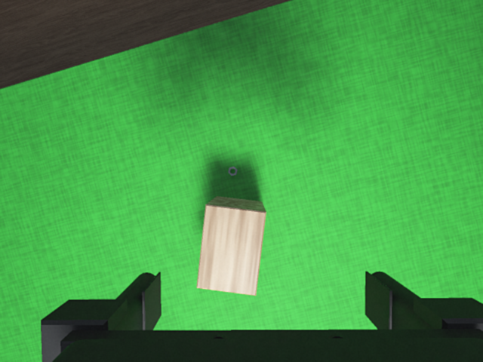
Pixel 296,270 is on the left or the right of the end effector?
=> Right.
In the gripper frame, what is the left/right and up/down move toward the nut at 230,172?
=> Move the gripper 24 millimeters left and 60 millimeters up.
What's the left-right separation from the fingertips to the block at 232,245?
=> It comes to 19 millimeters left.
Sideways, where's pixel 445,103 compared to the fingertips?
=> About 219 millimeters right, I think.
